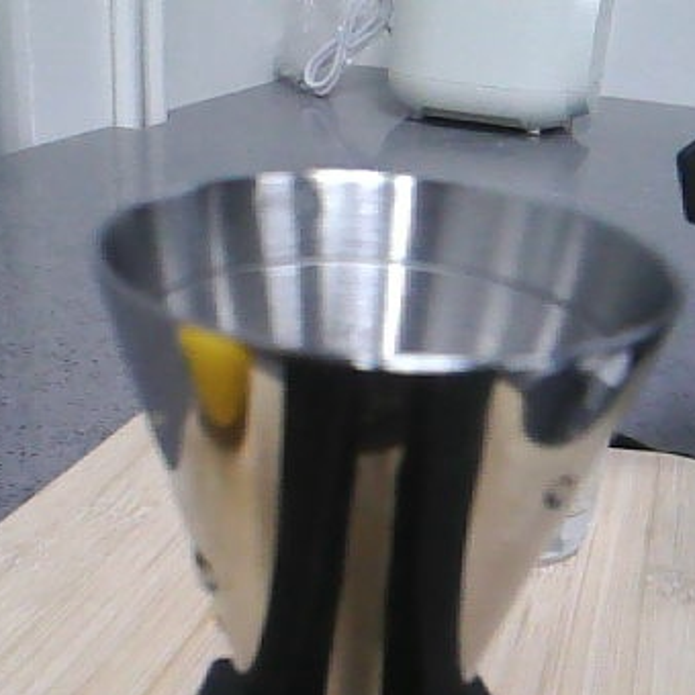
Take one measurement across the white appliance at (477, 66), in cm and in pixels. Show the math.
Actual size ~ 20.1 cm
Edges: (391, 66), (601, 66)
Size in the image = 601 - 391 = 210 px
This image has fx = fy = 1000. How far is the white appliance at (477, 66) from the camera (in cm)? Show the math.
Distance = focal length * actual size / size in the image = 1000 * 20.1 / 210 = 95.7 cm
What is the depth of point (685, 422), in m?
0.43
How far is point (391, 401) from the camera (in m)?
0.06
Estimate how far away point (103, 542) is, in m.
0.28
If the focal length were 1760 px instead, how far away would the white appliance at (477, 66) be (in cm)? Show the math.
Distance = focal length * actual size / size in the image = 1760 * 20.1 / 210 = 168.5 cm
